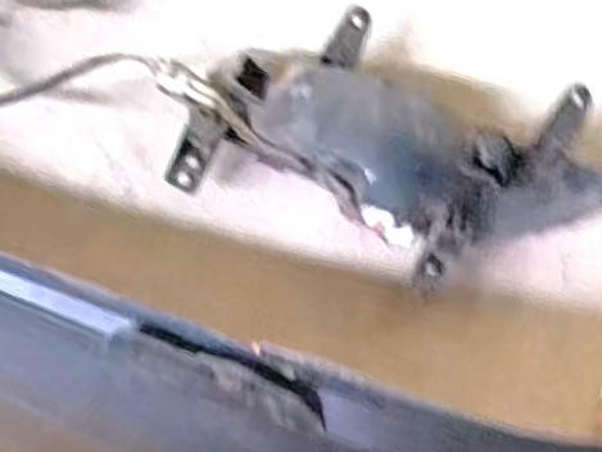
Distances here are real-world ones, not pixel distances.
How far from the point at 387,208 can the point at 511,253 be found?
108mm

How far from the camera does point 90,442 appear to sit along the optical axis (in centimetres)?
43.7

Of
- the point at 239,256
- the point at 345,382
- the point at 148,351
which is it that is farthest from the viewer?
the point at 239,256

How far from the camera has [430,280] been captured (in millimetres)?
460

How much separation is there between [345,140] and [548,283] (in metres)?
0.173

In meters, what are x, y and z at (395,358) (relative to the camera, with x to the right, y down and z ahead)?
(0.064, 0.090, 0.488)

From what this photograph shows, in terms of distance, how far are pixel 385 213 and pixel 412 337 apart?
0.325 feet

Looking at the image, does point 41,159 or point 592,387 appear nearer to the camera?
point 592,387

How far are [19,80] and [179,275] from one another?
0.192 meters

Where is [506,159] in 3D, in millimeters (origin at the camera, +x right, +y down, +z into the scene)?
(127, -41, 441)

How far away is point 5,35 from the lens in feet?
1.783

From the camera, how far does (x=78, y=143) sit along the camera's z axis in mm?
524

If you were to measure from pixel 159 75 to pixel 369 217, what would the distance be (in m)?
0.169

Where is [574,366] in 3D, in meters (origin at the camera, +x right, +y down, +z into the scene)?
(0.180, 0.093, 0.473)

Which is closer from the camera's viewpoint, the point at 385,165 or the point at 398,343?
the point at 385,165

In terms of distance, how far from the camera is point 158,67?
1.566 feet

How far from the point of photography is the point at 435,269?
461 millimetres

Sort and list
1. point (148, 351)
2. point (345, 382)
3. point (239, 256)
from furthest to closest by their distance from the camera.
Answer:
point (239, 256) > point (148, 351) > point (345, 382)

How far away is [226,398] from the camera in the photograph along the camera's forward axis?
0.386 metres

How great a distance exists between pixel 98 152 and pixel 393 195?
0.223 meters

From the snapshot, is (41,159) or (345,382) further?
(41,159)

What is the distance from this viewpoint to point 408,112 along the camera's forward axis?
0.433m

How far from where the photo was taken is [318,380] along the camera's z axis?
1.188 feet
